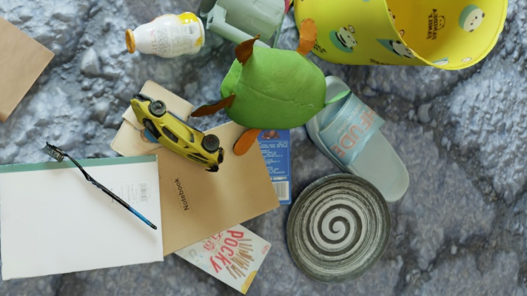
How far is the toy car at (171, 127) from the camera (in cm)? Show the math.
Edge pixels: (130, 102), (222, 162)
Actual size ≈ 15.2 cm
Apparent size = √((222 − 130)² + (162 − 102)²) = 110 px
Focal length ≈ 680 px
Depth = focal length × actual size / apparent size = 680 × 15.2 / 110 = 94.0 cm
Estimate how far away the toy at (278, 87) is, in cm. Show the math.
Edge pixels: (191, 115), (307, 59)
Actual size ≈ 18.5 cm
Apparent size = √((307 − 191)² + (115 − 59)²) = 129 px
Depth = focal length × actual size / apparent size = 680 × 18.5 / 129 = 97.5 cm
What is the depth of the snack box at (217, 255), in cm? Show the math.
Edge pixels: (176, 251), (246, 292)
Actual size ≈ 12.1 cm
Apparent size = √((246 − 176)² + (292 − 251)²) = 81 px
Depth = focal length × actual size / apparent size = 680 × 12.1 / 81 = 101.6 cm
